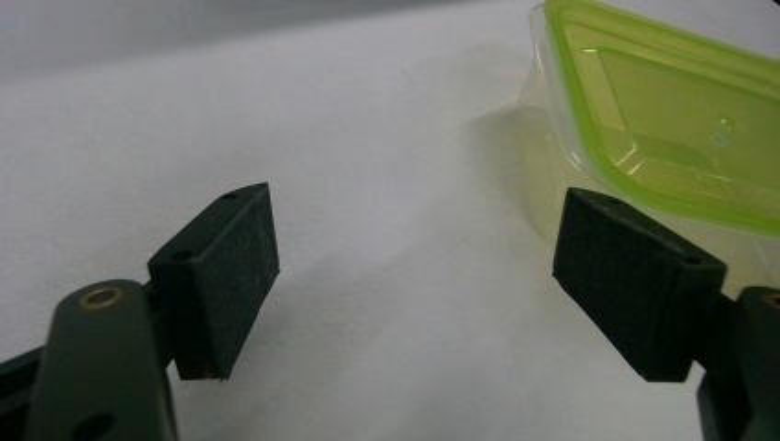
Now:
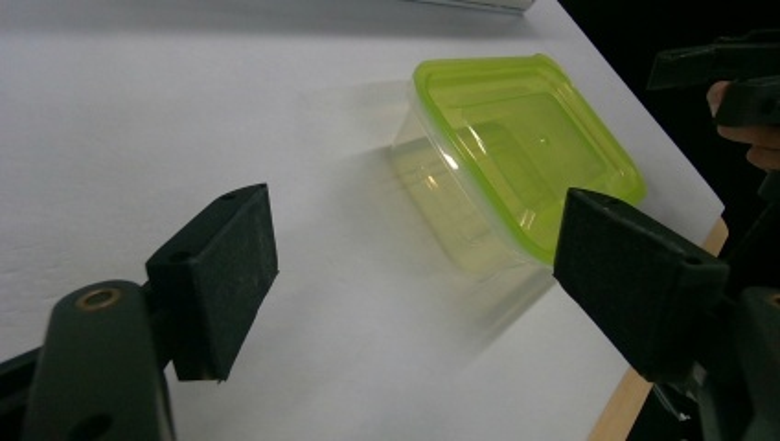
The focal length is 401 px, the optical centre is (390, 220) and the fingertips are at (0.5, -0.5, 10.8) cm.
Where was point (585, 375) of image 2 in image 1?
out of view
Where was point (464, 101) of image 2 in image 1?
[609, 45]
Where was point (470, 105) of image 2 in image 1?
[614, 50]
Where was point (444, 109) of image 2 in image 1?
[577, 48]
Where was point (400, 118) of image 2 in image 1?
[525, 70]
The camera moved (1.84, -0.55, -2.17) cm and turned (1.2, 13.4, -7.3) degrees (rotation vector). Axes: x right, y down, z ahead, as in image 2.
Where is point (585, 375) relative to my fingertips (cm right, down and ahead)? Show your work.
Same point in image 1: out of view, so can't triangulate
Depth by eye ≈ 21.3 cm
Right of the camera ≈ 10.5 cm
Down from the camera ≈ 8.3 cm
Offset = (right, down, depth) − fingertips = (10.5, 8.3, 21.3) − (0.5, -0.5, 10.8) = (10.0, 8.8, 10.5) cm
Would the fingertips close on that exact spot? no
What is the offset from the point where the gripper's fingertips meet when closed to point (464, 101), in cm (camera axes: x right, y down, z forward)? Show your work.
Same point in image 1: (609, 45)
Lens distortion: small
With the camera's turn undone = (609, 45) rotated by (-1.2, -13.4, 7.3) degrees = (515, 92)
Disparity in x = 515 − 464 = 51 px
Pixels from centre = 515 − 390 = 125 px
Depth = (focal length × move right − pixels from centre × move ahead) ÷ disparity = (401 × 1.84 − 125 × (-2.17)) ÷ 51 = (737.84 − (-271.25)) ÷ 51 = 1009.09 ÷ 51 = 19.8 cm
Right of the camera = (x − centre x) × depth ÷ focal length = (464 − 390) × 19.8 ÷ 401 = 3.7 cm
Down from the camera = (y − centre y) × depth ÷ focal length = (101 − 220) × 19.8 ÷ 401 = -5.9 cm
Offset = (right, down, depth) − fingertips = (3.7, -5.9, 19.8) − (0.5, -0.5, 10.8) = (3.2, -5.4, 9.0) cm
Would the fingertips close on that exact spot? no
